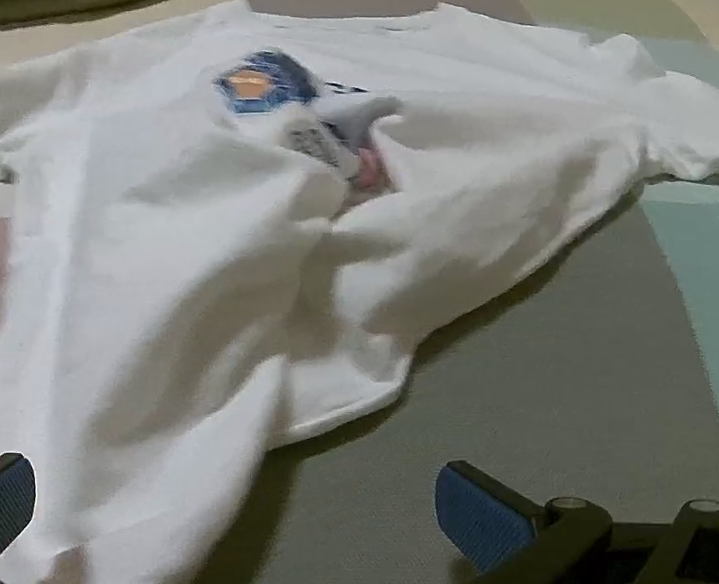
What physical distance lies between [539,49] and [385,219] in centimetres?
26.9

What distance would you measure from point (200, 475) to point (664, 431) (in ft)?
0.530

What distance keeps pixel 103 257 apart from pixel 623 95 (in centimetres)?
32.5

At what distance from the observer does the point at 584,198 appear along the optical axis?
27.3 centimetres

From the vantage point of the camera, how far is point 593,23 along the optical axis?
46.8 centimetres

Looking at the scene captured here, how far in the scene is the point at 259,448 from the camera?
0.581ft

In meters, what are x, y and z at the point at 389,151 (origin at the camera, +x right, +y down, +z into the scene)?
(0.015, -0.064, 0.282)

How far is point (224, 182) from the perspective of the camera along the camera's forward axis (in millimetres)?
201

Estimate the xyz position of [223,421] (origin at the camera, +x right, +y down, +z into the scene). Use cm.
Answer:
(-4.0, 3.9, 18.1)

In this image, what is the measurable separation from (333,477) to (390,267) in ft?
0.235

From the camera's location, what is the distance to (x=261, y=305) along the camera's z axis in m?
0.192

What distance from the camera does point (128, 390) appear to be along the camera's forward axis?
174 millimetres

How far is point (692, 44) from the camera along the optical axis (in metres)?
0.453

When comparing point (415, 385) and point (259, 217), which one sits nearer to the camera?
point (259, 217)

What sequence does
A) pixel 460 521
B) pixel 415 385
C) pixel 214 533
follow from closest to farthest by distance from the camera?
pixel 460 521 < pixel 214 533 < pixel 415 385

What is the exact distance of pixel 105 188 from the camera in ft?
0.700

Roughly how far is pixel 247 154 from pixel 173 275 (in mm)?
48

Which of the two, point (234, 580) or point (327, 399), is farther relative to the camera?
point (327, 399)

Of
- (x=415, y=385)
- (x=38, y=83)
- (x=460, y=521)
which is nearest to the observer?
(x=460, y=521)

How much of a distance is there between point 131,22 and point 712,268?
48.8 cm

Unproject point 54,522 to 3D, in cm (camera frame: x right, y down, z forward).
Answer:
(-8.6, 6.7, 15.6)

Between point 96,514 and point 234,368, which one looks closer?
point 96,514

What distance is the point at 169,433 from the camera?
0.177 metres
